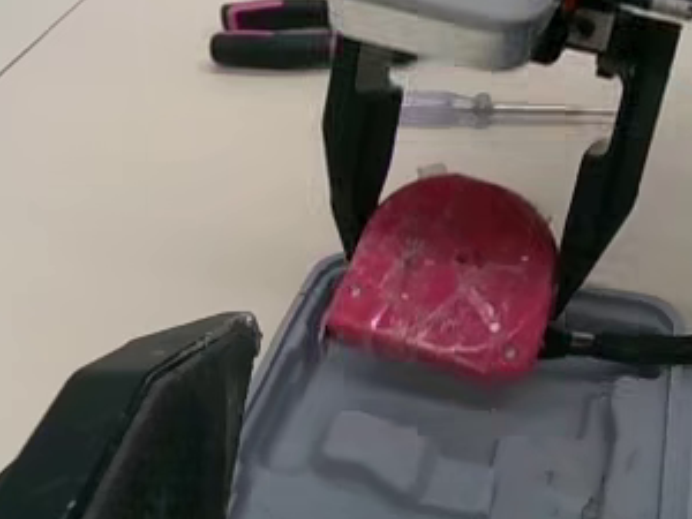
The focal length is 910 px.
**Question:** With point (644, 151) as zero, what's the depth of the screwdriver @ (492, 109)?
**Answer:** 16.4 cm

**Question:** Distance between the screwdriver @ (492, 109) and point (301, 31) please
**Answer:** 12.0 cm

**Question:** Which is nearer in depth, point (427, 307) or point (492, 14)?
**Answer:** Point (492, 14)

